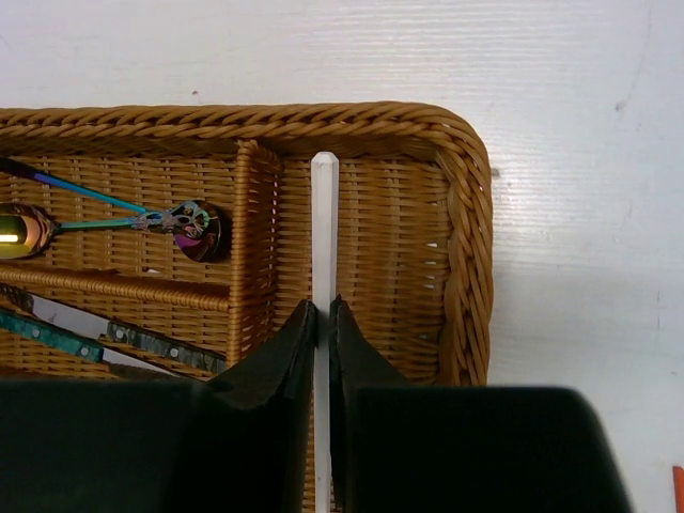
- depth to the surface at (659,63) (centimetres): 22
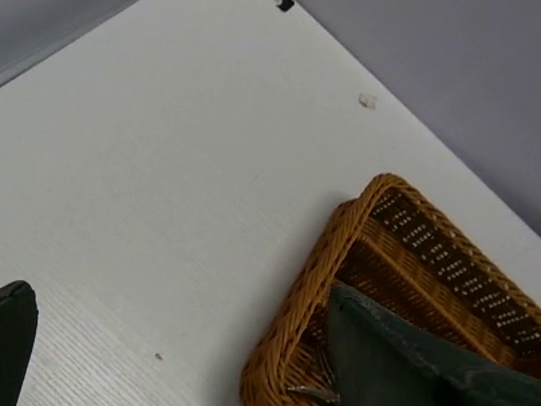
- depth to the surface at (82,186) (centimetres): 43
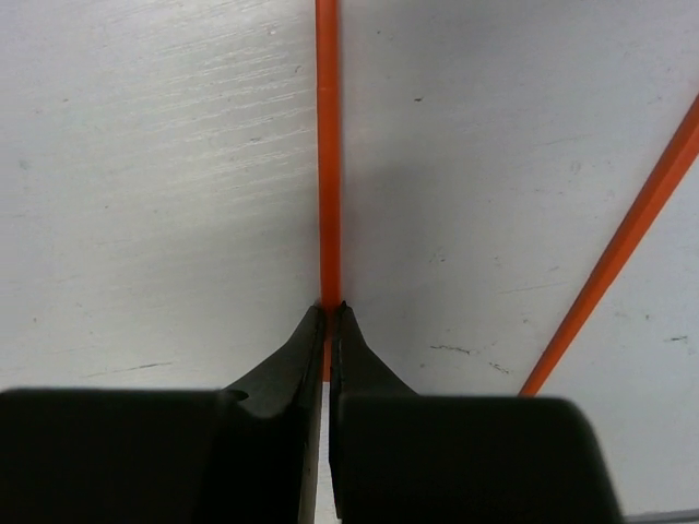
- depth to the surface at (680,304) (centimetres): 15
